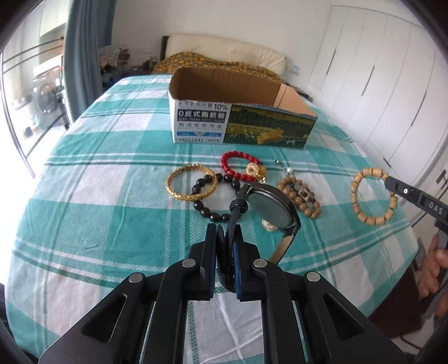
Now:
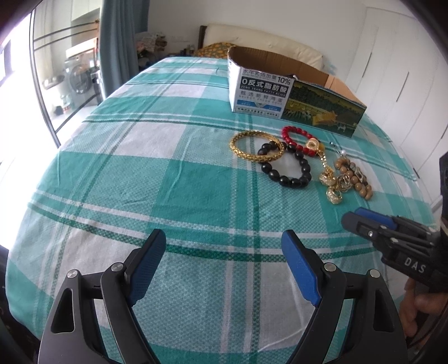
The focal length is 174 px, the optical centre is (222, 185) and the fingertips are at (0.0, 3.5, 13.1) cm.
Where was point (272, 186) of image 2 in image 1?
[203, 223]
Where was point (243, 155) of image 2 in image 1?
[175, 196]
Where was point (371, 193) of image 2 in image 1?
[319, 210]
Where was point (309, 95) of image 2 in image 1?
[250, 116]
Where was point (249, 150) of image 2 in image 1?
[185, 187]
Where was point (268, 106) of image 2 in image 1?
[208, 134]
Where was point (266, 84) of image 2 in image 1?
[203, 112]
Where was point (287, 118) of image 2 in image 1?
[230, 142]
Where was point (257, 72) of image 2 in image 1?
[192, 102]
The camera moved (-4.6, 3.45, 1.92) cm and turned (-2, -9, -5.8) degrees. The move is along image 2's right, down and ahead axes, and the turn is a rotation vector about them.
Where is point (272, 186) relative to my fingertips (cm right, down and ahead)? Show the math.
Match in image 1: (203, 223)
Lens distortion: small
Corrected for the turn = (203, 223) rotated by (2, 9, 5.8) degrees = (227, 216)
Disparity in x = 227 − 272 = -45 px
Pixels from centre = 227 − 222 = 5 px
Depth = (focal length × move right − pixels from centre × move ahead) / disparity = (174 × (-4.6) − 5 × 1.92) / (-45) = (-800.4 − 9.6) / (-45) = -810 / (-45) = 18.0 cm
Right of the camera = (x − centre x) × depth / focal length = (272 − 222) × 18.0 / 174 = 5.2 cm
Down from the camera = (y − centre y) × depth / focal length = (186 − 185) × 18.0 / 174 = 0.1 cm
From the fingertips = (right, down, depth) − fingertips = (5.2, 0.1, 18.0) − (0.0, 3.5, 13.1) = (5.2, -3.4, 4.9) cm
Between the fingers? no
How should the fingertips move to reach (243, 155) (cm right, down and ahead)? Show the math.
Match in image 1: (175, 196)
Lens distortion: small
Corrected for the turn = (175, 196) rotated by (2, 9, 5.8) degrees = (203, 186)
Disparity in x = 203 − 243 = -40 px
Pixels from centre = 203 − 222 = -19 px
Depth = (focal length × move right − pixels from centre × move ahead) / disparity = (174 × (-4.6) − (-19) × 1.92) / (-40) = (-800.4 − (-36.48)) / (-40) = -763.92 / (-40) = 19.1 cm
Right of the camera = (x − centre x) × depth / focal length = (243 − 222) × 19.1 / 174 = 2.3 cm
Down from the camera = (y − centre y) × depth / focal length = (155 − 185) × 19.1 / 174 = -3.3 cm
From the fingertips = (right, down, depth) − fingertips = (2.3, -3.3, 19.1) − (0.0, 3.5, 13.1) = (2.3, -6.8, 6.0) cm
Between the fingers? no
